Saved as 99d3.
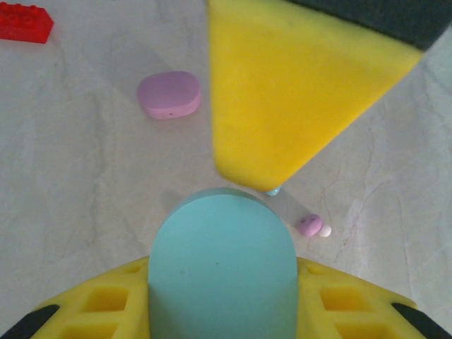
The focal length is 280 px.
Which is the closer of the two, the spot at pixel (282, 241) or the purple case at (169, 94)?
Depth-wise, of the spot at pixel (282, 241) and the purple case at (169, 94), the nearer is the spot at pixel (282, 241).

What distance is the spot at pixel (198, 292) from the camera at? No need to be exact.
The camera's distance to the spot at pixel (198, 292) comes out to 0.07 meters.

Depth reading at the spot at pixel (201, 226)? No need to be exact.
Along the camera's viewing axis, the spot at pixel (201, 226) is 0.07 meters out.

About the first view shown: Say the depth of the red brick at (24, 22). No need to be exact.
The depth of the red brick at (24, 22) is 0.29 meters.

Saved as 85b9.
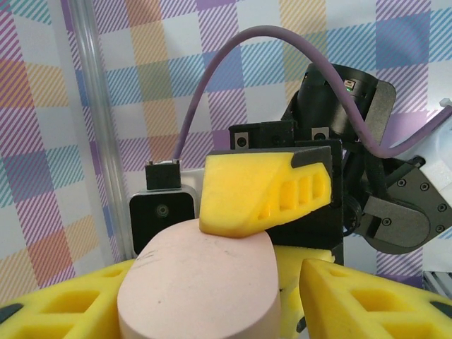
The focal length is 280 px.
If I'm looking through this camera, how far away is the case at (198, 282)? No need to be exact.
The distance from the camera to the case at (198, 282) is 0.06 meters.

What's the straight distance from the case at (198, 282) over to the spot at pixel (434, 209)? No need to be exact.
As the crow flies, the case at (198, 282) to the spot at pixel (434, 209) is 0.21 meters.

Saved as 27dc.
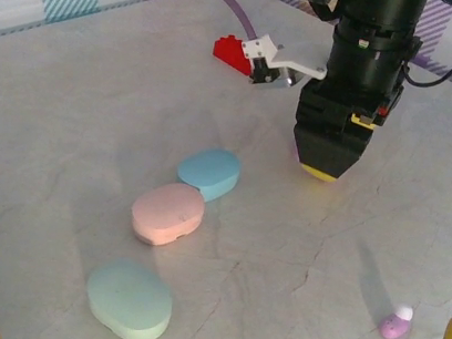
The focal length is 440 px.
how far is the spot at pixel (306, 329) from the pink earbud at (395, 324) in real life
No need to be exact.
The 3D distance between the pink earbud at (395, 324) and the spot at pixel (306, 329) comes to 0.06 meters.

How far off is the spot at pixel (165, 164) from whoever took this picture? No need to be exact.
The spot at pixel (165, 164) sits 0.41 meters from the camera.

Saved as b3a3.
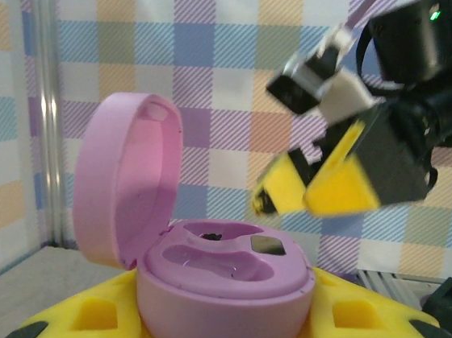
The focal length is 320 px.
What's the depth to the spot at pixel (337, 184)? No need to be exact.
The estimated depth of the spot at pixel (337, 184) from the camera is 0.18 meters.

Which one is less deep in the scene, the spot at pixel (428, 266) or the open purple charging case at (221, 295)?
Of the spot at pixel (428, 266) and the open purple charging case at (221, 295), the one in front from the camera's view is the open purple charging case at (221, 295).

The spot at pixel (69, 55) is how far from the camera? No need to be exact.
By my estimate, the spot at pixel (69, 55) is 0.71 meters from the camera.

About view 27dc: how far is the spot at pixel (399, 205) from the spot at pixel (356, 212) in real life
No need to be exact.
Measured in 3D, the distance from the spot at pixel (356, 212) to the spot at pixel (399, 205) is 0.05 meters.

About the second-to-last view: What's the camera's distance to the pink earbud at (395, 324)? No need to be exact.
The distance from the camera to the pink earbud at (395, 324) is 0.30 meters.

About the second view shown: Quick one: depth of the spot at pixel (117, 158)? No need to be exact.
The camera sees the spot at pixel (117, 158) at a depth of 0.75 meters.

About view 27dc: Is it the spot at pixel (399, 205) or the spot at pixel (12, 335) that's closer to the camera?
Comparing the spot at pixel (399, 205) and the spot at pixel (12, 335), the smaller distance from the camera belongs to the spot at pixel (12, 335).

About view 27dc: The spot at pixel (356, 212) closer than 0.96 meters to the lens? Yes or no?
yes

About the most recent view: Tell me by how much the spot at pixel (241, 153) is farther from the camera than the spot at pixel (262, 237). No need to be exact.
The spot at pixel (241, 153) is more remote from the camera than the spot at pixel (262, 237) by 0.62 meters.

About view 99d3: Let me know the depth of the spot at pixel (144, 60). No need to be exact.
Relative to the camera, the spot at pixel (144, 60) sits at a depth of 0.30 meters.

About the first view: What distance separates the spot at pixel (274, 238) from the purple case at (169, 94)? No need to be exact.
The actual distance between the spot at pixel (274, 238) and the purple case at (169, 94) is close to 0.21 meters.

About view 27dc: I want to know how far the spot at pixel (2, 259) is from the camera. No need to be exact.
The depth of the spot at pixel (2, 259) is 0.30 meters.

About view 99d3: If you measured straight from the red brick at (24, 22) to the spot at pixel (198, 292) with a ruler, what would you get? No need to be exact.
The red brick at (24, 22) and the spot at pixel (198, 292) sit about 0.35 meters from each other.

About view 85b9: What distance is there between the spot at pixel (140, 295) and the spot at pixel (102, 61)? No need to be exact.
The vector from the spot at pixel (140, 295) to the spot at pixel (102, 61) has a length of 0.77 meters.

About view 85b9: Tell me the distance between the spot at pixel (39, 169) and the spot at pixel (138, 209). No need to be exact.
The estimated distance from the spot at pixel (138, 209) to the spot at pixel (39, 169) is 0.52 meters.

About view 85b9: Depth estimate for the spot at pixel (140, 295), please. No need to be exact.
The camera is separated from the spot at pixel (140, 295) by 0.06 meters.

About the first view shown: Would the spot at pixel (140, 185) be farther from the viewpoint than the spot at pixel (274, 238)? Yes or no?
yes

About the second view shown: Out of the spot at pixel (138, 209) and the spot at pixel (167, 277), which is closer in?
Of the spot at pixel (138, 209) and the spot at pixel (167, 277), nearest the camera position is the spot at pixel (167, 277).

